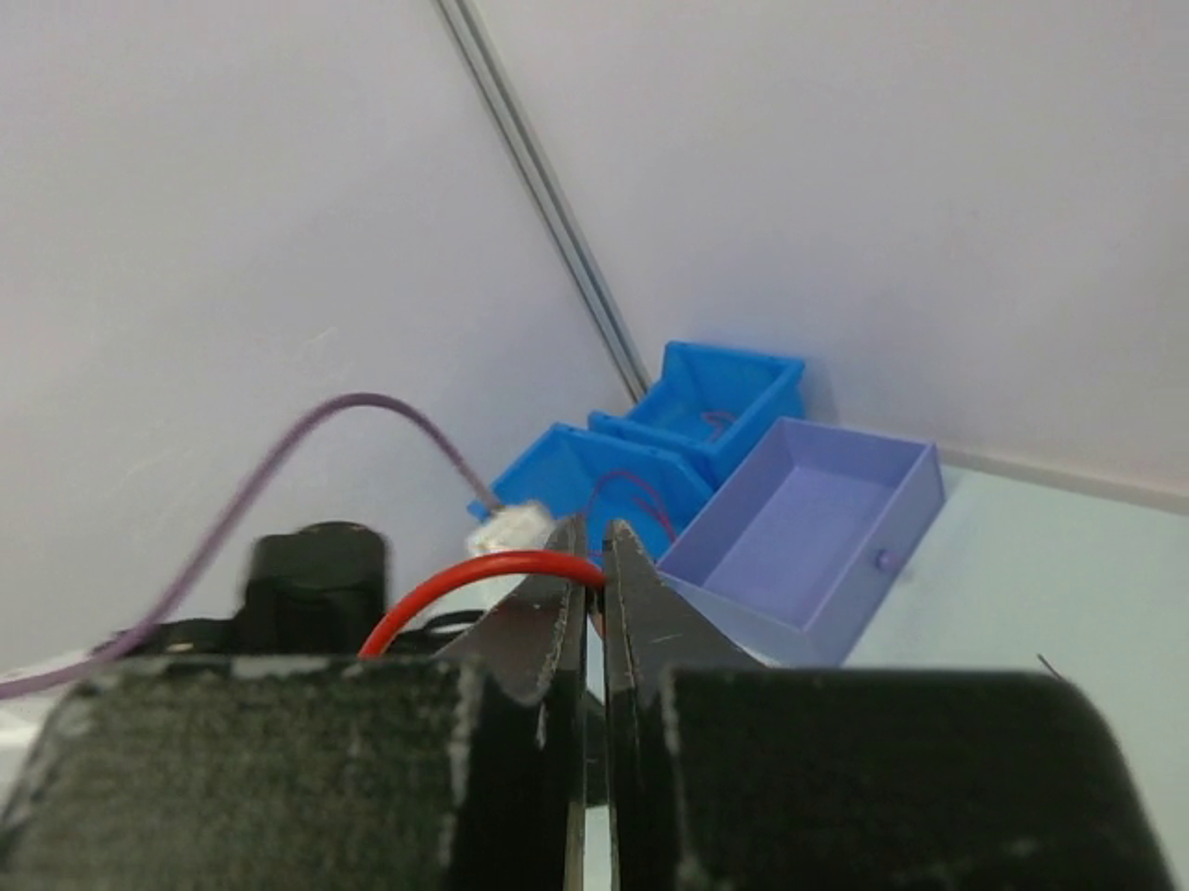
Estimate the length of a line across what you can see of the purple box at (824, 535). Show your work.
Physical size ≈ 18.0 cm
Edge pixels: (733, 475), (892, 581)
Size in pixels = √((892 - 733)² + (581 - 475)²) = 191 px
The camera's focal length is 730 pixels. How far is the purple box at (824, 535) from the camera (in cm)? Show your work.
Distance from the camera = focal length × physical size / size in pixels = 730 × 18.0 / 191 = 68.8 cm
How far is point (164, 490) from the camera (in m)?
0.70
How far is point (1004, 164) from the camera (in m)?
0.52
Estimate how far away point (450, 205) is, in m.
0.83
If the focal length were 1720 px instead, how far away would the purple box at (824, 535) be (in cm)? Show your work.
Distance from the camera = focal length × physical size / size in pixels = 1720 × 18.0 / 191 = 162.1 cm
